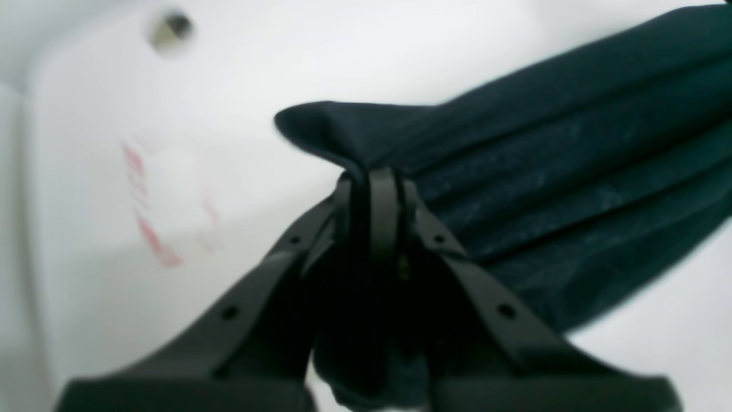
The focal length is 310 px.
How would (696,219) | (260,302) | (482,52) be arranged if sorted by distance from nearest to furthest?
(260,302) → (696,219) → (482,52)

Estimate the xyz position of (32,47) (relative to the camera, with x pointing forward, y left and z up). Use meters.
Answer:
(0.447, 0.503, 0.240)

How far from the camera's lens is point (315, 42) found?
35.7 centimetres

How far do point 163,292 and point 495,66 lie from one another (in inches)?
16.25

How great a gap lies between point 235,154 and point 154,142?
0.113 meters

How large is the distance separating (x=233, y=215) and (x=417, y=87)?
0.235m

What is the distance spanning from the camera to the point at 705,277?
0.239 meters

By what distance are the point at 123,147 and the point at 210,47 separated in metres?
0.164

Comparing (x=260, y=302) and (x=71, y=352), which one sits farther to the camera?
(x=71, y=352)

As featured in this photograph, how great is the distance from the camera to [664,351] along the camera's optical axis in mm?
235

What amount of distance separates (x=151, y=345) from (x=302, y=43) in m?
0.366

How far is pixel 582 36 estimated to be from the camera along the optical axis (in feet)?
0.967

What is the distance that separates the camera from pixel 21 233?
0.394m

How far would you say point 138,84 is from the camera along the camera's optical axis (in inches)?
15.50

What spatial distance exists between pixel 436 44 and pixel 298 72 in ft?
0.506

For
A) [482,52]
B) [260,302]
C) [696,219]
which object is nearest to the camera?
[260,302]

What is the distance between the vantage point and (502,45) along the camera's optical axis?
0.311 meters

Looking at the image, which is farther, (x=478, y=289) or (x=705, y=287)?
(x=705, y=287)

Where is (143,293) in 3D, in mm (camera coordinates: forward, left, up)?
(331, 246, -90)

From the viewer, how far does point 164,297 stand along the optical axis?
1.068 feet

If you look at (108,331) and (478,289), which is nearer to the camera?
(478,289)

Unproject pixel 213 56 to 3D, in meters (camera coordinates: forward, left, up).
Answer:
(0.381, 0.197, 0.189)

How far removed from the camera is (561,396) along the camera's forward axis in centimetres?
3.9
